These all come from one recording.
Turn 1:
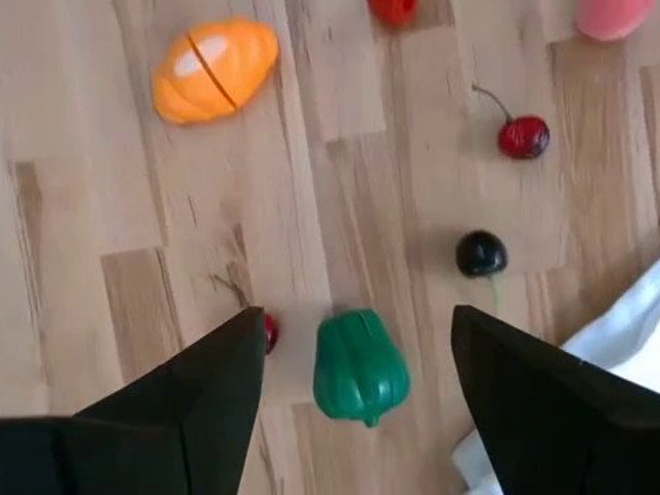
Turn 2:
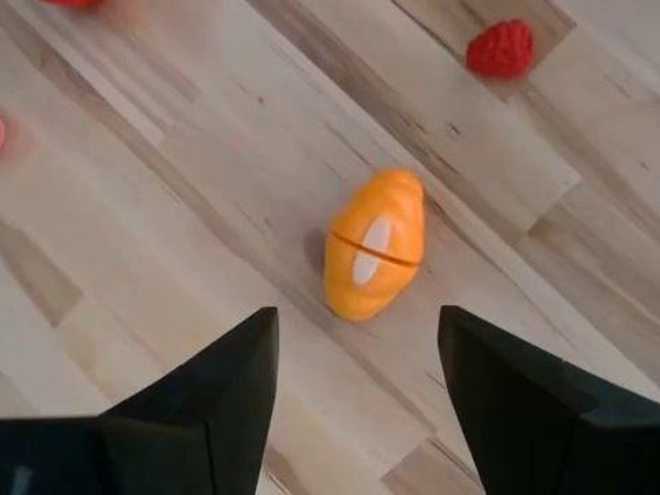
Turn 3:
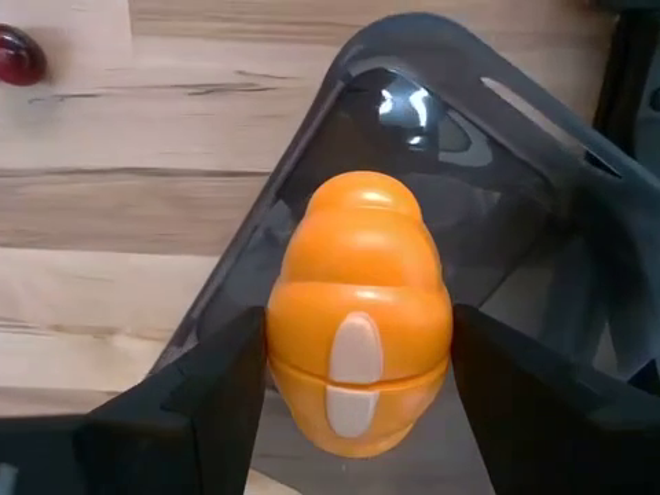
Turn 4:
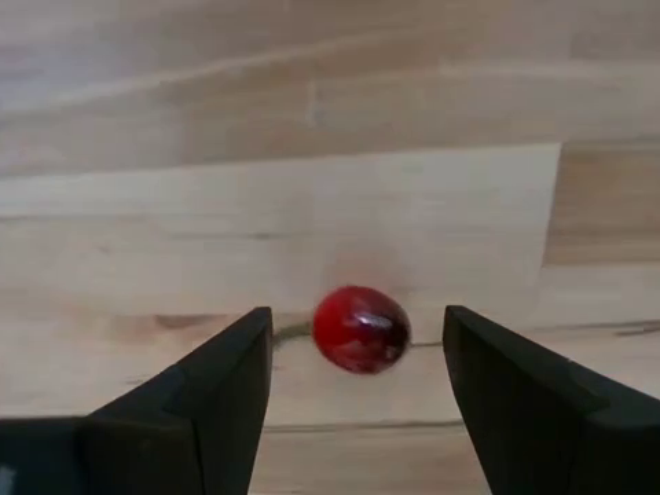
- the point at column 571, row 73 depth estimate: 9 cm
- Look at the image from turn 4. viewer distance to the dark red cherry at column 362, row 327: 11 cm
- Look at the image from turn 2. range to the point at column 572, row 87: 20 cm
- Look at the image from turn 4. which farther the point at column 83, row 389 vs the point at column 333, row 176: the point at column 83, row 389
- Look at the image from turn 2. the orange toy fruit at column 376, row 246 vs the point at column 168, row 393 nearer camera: the point at column 168, row 393
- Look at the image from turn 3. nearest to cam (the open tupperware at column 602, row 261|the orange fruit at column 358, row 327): the orange fruit
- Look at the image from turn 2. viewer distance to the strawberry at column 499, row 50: 19 cm
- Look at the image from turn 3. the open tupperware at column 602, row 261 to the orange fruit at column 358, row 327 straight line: 15 cm
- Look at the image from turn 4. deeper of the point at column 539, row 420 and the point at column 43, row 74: the point at column 43, row 74
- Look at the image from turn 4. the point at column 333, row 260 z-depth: 12 cm
